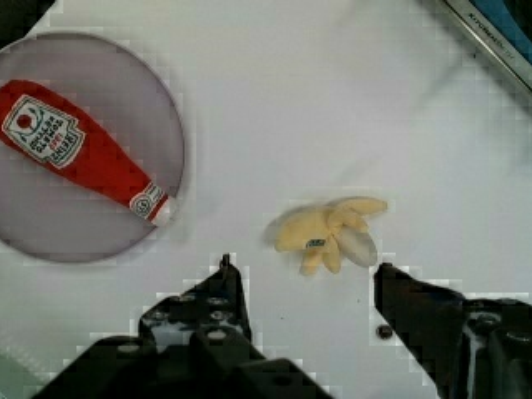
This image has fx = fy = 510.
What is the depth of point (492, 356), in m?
0.119
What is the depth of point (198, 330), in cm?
11.3
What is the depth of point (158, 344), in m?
0.114
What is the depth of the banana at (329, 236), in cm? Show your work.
Actual size ≈ 7.8 cm
Edge pixels: (322, 203), (337, 271)
Size in pixels = √((337 − 322)² + (271 − 203)²) = 70 px
Distance = focal length × actual size / size in pixels = 510 × 7.8 / 70 = 56.8 cm
